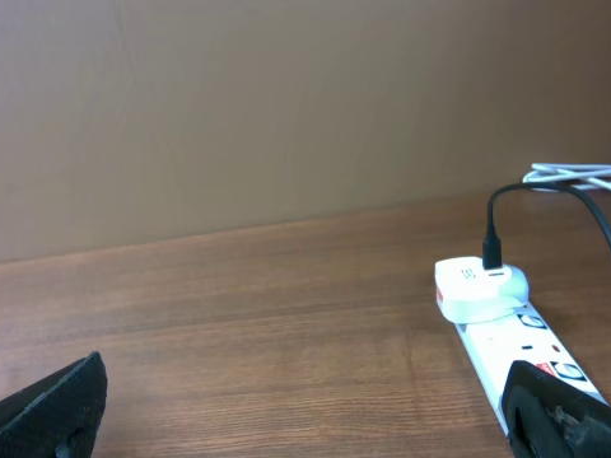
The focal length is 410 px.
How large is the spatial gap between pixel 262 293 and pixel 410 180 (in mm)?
287

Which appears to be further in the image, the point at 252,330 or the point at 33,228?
the point at 33,228

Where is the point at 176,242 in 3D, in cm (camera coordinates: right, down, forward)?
(-19.9, 2.0, 63.5)

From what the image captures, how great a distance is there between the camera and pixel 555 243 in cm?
46.3

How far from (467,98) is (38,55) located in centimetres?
57.2

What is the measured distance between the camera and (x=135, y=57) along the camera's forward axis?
53.6 cm

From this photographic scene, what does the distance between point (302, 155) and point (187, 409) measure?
1.224 feet

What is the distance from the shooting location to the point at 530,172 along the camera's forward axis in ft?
1.977

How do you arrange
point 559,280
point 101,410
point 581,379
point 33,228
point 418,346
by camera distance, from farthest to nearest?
point 33,228
point 559,280
point 418,346
point 581,379
point 101,410

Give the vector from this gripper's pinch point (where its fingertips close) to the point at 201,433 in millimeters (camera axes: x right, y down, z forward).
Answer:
(-78, 119, 215)

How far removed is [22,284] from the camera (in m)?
0.590

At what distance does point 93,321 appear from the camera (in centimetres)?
47.2

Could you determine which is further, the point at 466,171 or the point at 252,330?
the point at 466,171

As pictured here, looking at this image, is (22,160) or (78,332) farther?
(22,160)

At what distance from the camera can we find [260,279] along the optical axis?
49.8 centimetres

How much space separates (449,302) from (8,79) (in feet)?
2.017

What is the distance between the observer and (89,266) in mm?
605

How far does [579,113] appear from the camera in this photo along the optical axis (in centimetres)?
56.6

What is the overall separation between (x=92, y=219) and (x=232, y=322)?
34.9 centimetres

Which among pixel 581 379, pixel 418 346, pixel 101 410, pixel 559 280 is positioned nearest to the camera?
pixel 101 410

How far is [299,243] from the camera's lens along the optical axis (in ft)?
1.851

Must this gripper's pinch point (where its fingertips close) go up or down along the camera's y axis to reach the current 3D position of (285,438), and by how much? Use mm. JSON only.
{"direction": "down", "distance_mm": 115}

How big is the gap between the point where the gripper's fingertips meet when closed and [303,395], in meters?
0.252

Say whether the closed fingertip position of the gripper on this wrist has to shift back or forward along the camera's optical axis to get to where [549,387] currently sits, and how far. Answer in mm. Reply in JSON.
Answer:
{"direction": "back", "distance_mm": 17}

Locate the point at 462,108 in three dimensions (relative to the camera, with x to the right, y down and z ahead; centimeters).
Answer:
(21.6, -16.6, 56.5)

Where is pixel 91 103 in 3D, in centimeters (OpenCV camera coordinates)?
(-29.3, -17.2, 56.1)

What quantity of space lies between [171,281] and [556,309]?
16.80 inches
